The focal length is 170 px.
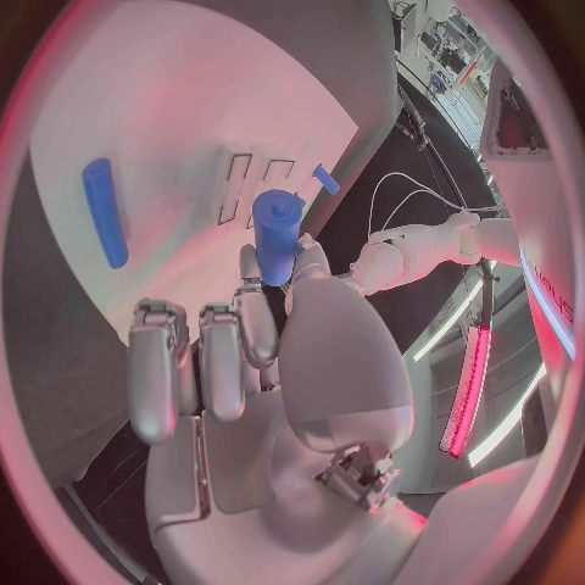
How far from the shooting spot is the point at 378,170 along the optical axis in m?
0.549

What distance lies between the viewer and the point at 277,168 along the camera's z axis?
5.12 inches

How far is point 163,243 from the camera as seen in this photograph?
0.106m

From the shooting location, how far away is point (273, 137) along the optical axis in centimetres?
12.0

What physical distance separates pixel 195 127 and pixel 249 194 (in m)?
0.069

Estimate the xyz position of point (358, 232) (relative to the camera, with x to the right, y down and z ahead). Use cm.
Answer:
(33.2, -21.8, 68.7)

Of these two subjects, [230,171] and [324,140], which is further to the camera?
[324,140]

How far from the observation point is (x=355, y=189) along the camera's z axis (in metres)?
0.628

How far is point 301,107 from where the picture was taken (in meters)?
0.114

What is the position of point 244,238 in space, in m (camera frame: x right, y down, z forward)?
(-0.056, -0.058, 0.214)

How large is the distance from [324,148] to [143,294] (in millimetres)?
263

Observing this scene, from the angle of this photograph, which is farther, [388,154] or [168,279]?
[388,154]

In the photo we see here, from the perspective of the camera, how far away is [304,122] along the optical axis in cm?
13.1

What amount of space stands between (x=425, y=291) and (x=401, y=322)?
0.219 metres

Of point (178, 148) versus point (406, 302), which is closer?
point (178, 148)

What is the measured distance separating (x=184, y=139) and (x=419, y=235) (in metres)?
0.432

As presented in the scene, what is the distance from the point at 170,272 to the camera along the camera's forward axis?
0.133 meters

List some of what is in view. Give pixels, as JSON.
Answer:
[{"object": "blue peg", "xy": [277, 235]}]
